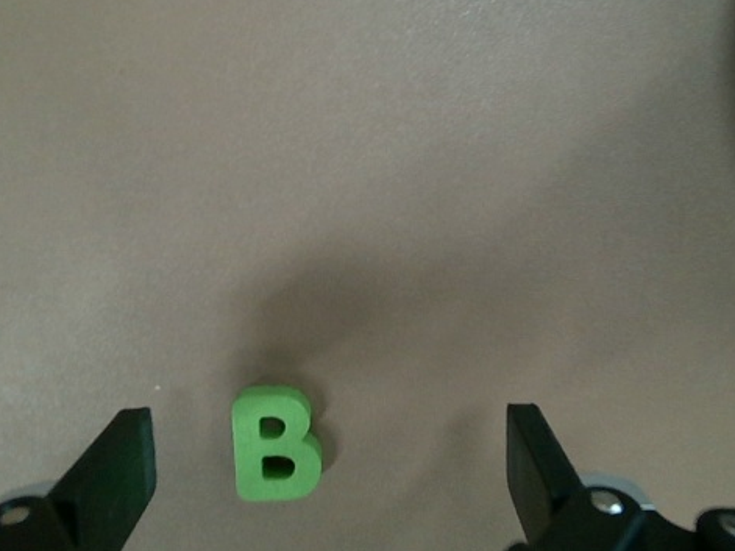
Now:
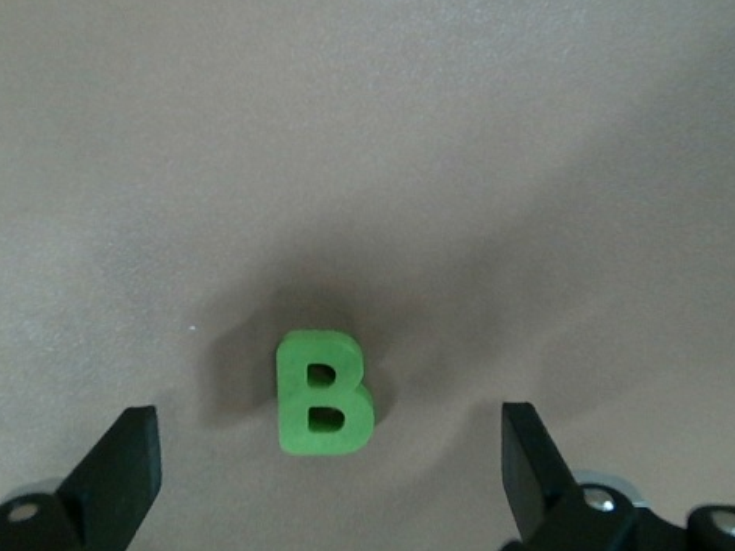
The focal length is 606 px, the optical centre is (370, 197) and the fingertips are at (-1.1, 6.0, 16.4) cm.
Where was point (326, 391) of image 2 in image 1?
[277, 441]
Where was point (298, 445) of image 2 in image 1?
[255, 492]
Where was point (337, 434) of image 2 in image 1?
[289, 481]
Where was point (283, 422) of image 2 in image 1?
[239, 472]
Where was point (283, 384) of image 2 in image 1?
[238, 437]
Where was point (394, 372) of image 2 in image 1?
[339, 421]
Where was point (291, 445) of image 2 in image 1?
[248, 493]
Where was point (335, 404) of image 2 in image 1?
[286, 453]
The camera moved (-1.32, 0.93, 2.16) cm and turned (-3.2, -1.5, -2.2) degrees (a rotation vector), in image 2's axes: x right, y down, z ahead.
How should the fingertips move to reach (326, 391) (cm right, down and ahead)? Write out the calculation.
In image 1: (277, 441)
Lens distortion: small
Corrected for the turn = (277, 441) rotated by (3.2, 1.5, 2.2) degrees = (286, 398)
Disparity in x = 286 − 326 = -40 px
Pixels from centre = 286 − 370 = -84 px
Depth = (focal length × move right − pixels from centre × move ahead) / disparity = (606 × (-1.32) − (-84) × 2.16) / (-40) = (-799.92 − (-181.44)) / (-40) = -618.48 / (-40) = 15.5 cm
Right of the camera = (x − centre x) × depth / focal length = (326 − 370) × 15.5 / 606 = -1.1 cm
Down from the camera = (y − centre y) × depth / focal length = (391 − 197) × 15.5 / 606 = 5.0 cm
From the fingertips = (right, down, depth) − fingertips = (-1.1, 5.0, 15.5) − (-1.1, 6.0, 16.4) = (0.0, -1.0, -0.9) cm
Between the fingers? maybe
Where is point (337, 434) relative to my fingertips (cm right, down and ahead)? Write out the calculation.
In image 1: (289, 481)
Lens distortion: small
Corrected for the turn = (289, 481) rotated by (3.2, 1.5, 2.2) degrees = (297, 437)
Disparity in x = 297 − 337 = -40 px
Pixels from centre = 297 − 370 = -73 px
Depth = (focal length × move right − pixels from centre × move ahead) / disparity = (606 × (-1.32) − (-73) × 2.16) / (-40) = (-799.92 − (-157.68)) / (-40) = -642.24 / (-40) = 16.1 cm
Right of the camera = (x − centre x) × depth / focal length = (337 − 370) × 16.1 / 606 = -0.9 cm
Down from the camera = (y − centre y) × depth / focal length = (434 − 197) × 16.1 / 606 = 6.3 cm
From the fingertips = (right, down, depth) − fingertips = (-0.9, 6.3, 16.1) − (-1.1, 6.0, 16.4) = (0.2, 0.3, -0.3) cm
Between the fingers? yes
